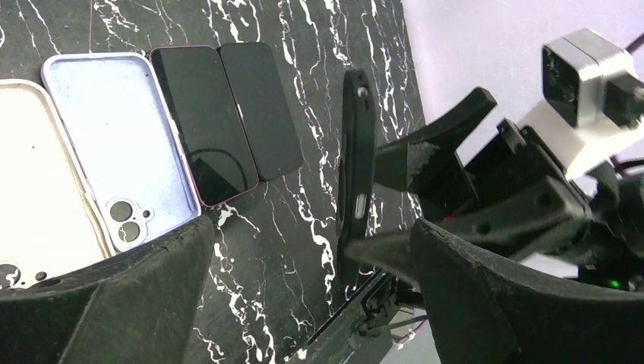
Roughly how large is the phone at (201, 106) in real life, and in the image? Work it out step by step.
True size ≈ 14.6 cm
Endpoints: (180, 47), (235, 196)
Size in pixels = √((235 - 180)² + (196 - 47)²) = 159 px
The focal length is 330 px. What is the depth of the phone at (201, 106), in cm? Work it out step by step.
Distance from the camera = focal length · true size / size in pixels = 330 · 14.6 / 159 = 30.3 cm
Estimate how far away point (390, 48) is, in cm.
58.3
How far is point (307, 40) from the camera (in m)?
0.424
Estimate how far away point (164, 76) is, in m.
0.281
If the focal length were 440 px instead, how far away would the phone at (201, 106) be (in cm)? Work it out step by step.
Distance from the camera = focal length · true size / size in pixels = 440 · 14.6 / 159 = 40.4 cm
